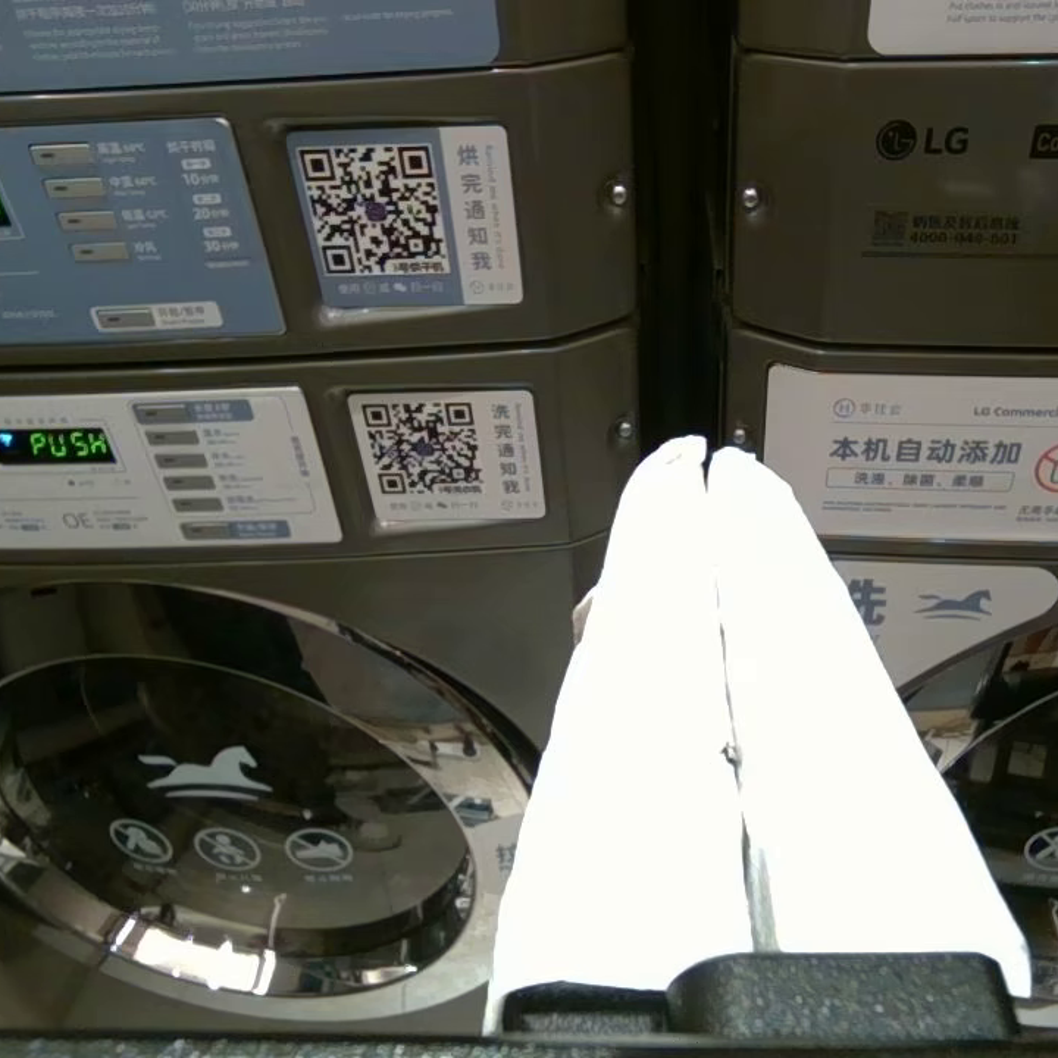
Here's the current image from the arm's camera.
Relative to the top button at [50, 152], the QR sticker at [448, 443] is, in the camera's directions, 0.165 m to the right, 0.123 m down and 0.106 m forward.
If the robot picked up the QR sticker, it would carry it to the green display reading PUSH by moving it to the left in the frame.
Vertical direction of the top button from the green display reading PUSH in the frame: up
